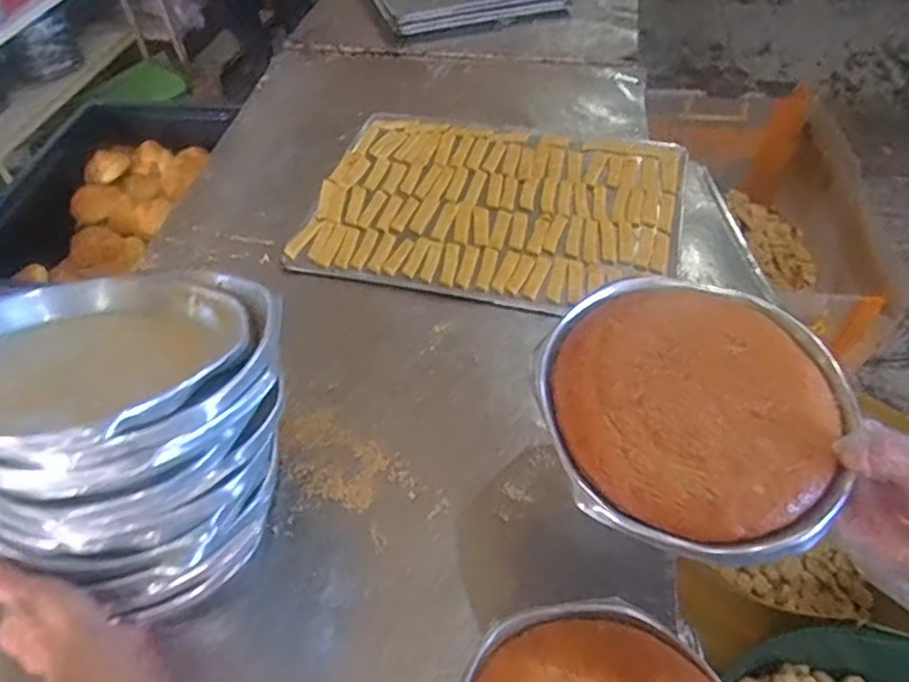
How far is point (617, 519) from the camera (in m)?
0.401
